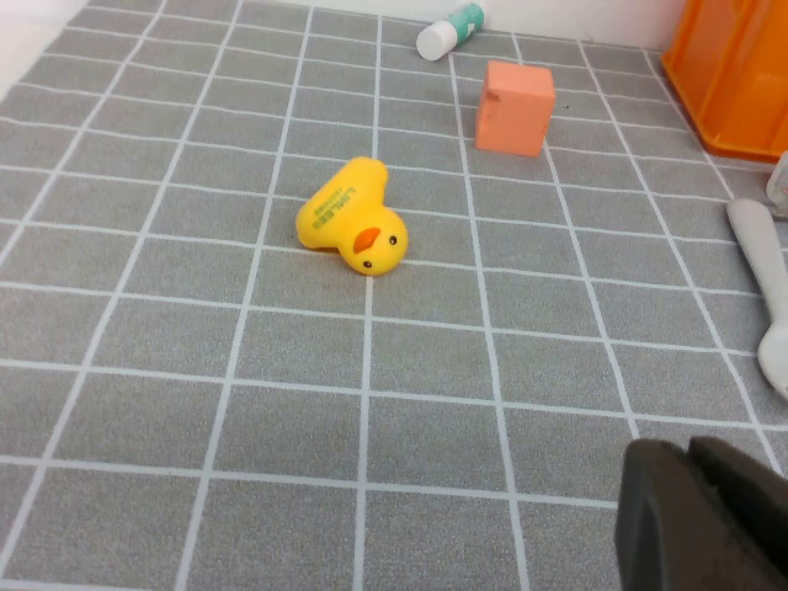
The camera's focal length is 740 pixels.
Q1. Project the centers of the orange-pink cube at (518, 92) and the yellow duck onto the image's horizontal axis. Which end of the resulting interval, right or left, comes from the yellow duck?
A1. Left.

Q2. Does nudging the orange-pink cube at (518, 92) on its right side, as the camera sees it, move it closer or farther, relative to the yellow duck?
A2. Closer.

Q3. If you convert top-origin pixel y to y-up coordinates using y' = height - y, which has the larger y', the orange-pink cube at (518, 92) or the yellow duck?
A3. The orange-pink cube.

